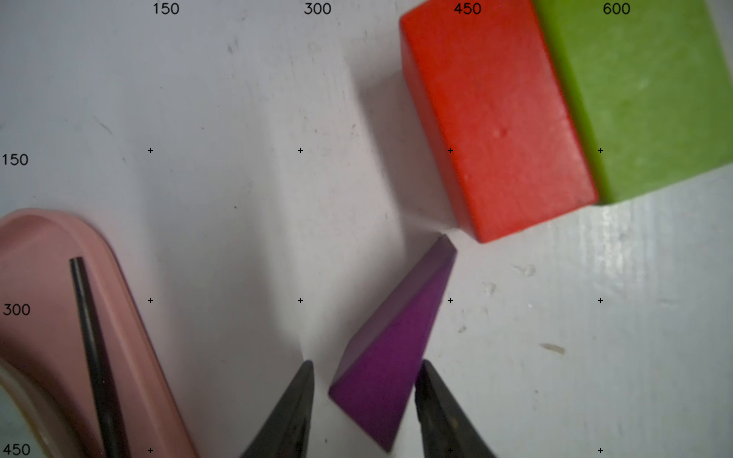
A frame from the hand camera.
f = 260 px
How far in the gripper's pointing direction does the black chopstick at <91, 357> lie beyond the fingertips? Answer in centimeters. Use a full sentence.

Depth-wise, along the approach, the black chopstick at <91, 357> lies in front of the fingers by 2.3cm.

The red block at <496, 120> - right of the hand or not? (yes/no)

Yes

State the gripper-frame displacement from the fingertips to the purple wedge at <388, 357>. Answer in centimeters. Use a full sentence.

In the tool frame, the purple wedge at <388, 357> is offset from the fingertips by 0.7cm to the right, 2.1cm up and 1.1cm back.

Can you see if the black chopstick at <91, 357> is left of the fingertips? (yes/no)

Yes

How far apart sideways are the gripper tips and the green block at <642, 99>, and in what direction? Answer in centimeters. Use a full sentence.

Lining my fingers up with the green block at <642, 99> takes a sideways move of 6.2cm to the right.

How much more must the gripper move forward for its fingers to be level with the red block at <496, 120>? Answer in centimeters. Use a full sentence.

The remaining forward travel before the fingers are even with the red block at <496, 120> is 0.5cm.

